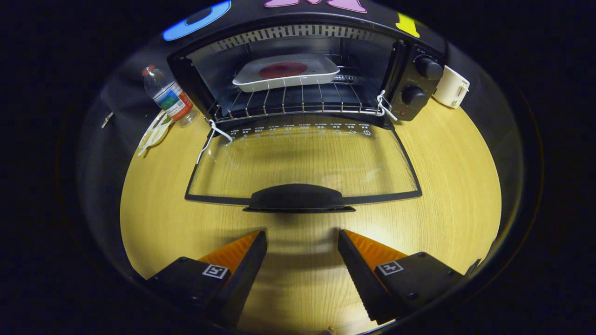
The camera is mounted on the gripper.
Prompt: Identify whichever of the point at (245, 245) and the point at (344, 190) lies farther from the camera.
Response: The point at (344, 190) is farther.

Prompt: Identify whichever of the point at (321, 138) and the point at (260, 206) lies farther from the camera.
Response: The point at (321, 138) is farther.

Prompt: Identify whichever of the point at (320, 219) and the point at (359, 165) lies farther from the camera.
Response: The point at (359, 165) is farther.

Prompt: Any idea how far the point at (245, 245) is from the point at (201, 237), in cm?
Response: It comes to 10.1 centimeters.

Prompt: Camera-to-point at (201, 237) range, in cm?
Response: Roughly 15.0 centimeters.

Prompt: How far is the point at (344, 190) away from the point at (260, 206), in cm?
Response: Best guess: 10.2 centimeters.

